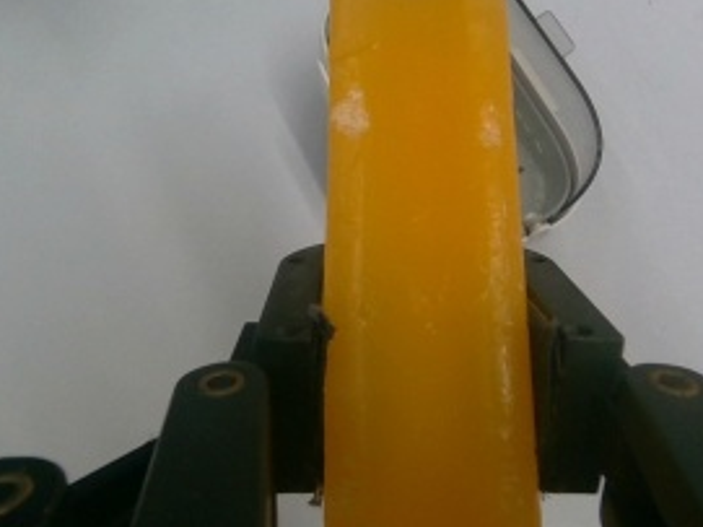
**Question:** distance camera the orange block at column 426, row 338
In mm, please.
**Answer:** 80 millimeters

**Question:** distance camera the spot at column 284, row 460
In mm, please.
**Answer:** 80 millimeters

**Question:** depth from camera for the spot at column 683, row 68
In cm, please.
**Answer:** 28.8 centimeters

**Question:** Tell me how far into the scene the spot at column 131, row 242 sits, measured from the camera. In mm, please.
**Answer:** 249 millimeters

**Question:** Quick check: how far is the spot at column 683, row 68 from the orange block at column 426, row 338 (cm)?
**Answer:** 28.8 centimeters

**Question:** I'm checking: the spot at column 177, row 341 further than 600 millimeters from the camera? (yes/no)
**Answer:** no

